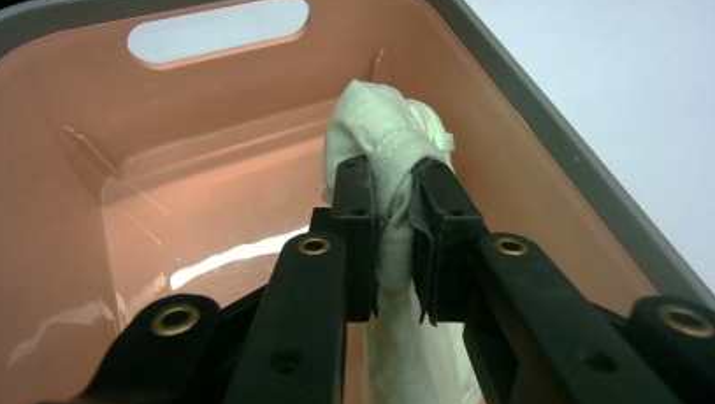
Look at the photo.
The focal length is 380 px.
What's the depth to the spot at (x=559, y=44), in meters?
about 0.294 meters
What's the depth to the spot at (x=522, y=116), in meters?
about 0.148 meters
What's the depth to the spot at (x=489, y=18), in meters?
about 0.304 meters
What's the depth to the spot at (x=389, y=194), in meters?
about 0.100 meters
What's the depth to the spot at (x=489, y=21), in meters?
about 0.302 meters
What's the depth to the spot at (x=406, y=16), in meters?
about 0.191 meters
